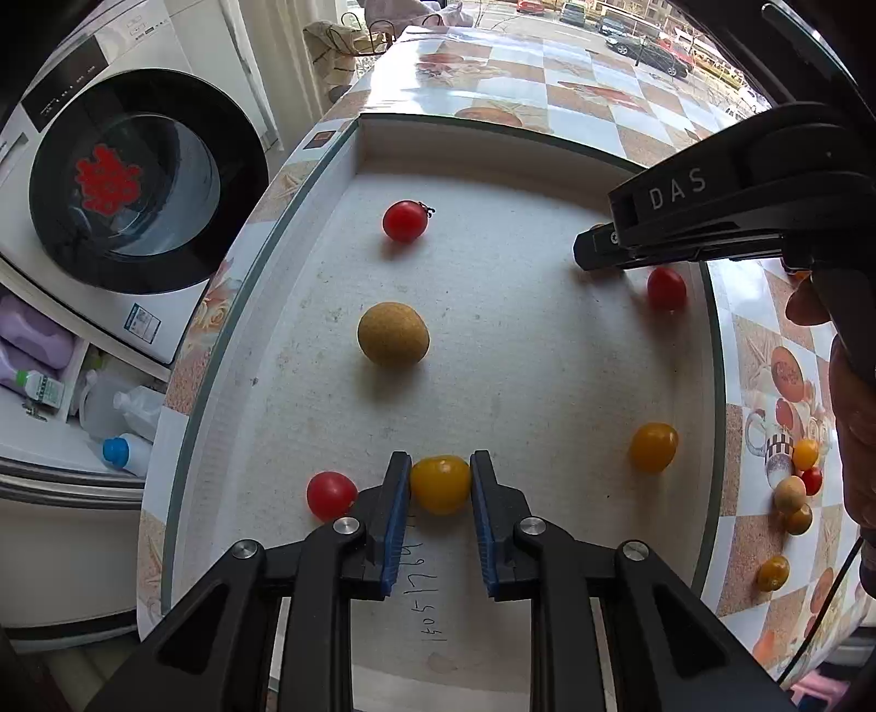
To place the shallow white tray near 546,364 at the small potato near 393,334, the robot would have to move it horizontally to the left in the image.
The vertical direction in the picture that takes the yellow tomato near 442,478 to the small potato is up.
